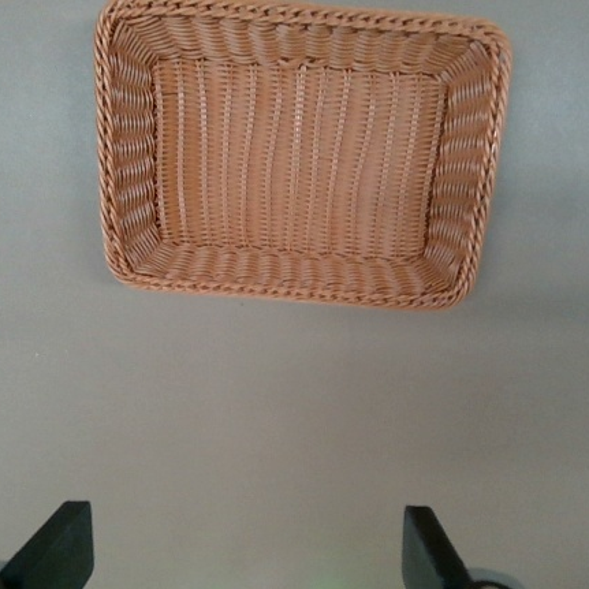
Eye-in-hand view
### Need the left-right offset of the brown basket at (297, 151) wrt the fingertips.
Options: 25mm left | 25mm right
25mm right

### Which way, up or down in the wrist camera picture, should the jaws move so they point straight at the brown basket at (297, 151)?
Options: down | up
up

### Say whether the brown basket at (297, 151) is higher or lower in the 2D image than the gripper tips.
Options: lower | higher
higher

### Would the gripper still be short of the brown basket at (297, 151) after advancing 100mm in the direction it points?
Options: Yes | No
Yes

